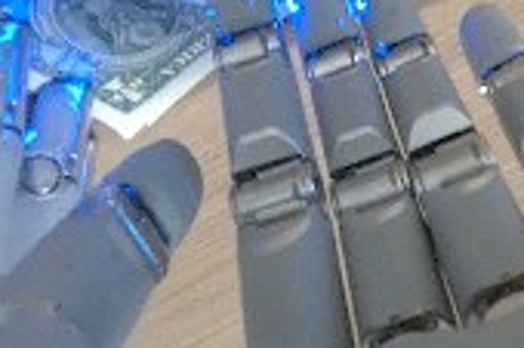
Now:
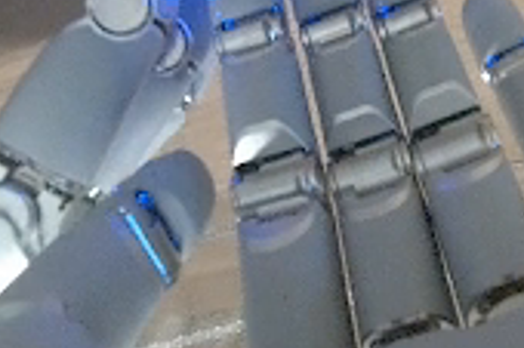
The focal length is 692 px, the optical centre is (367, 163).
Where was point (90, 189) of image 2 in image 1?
out of view
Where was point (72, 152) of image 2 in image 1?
out of view
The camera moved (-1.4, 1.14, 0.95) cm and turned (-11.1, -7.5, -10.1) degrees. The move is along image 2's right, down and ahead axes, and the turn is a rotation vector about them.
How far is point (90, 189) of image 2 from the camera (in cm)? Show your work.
Match in image 1: out of view, so can't triangulate
Depth by eye ≈ 14.1 cm
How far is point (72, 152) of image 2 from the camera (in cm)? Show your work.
Match in image 1: out of view, so can't triangulate
Depth by eye ≈ 13.8 cm
